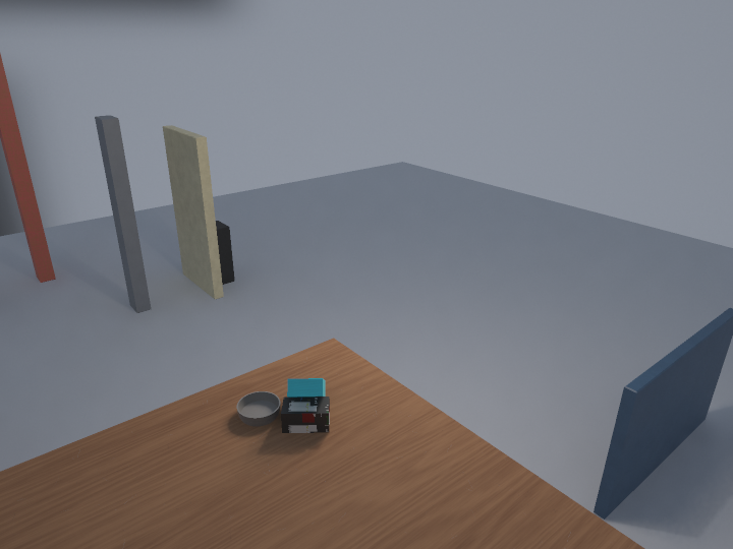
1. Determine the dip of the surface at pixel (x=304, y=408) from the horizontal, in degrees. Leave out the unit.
1
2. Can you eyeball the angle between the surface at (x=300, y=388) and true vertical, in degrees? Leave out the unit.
37
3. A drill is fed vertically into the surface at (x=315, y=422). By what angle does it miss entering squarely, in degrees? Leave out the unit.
90
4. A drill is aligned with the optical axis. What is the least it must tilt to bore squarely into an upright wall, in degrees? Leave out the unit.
24
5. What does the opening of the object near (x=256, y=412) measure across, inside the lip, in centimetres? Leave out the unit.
8
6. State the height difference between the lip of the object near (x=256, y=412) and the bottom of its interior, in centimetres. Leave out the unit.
2
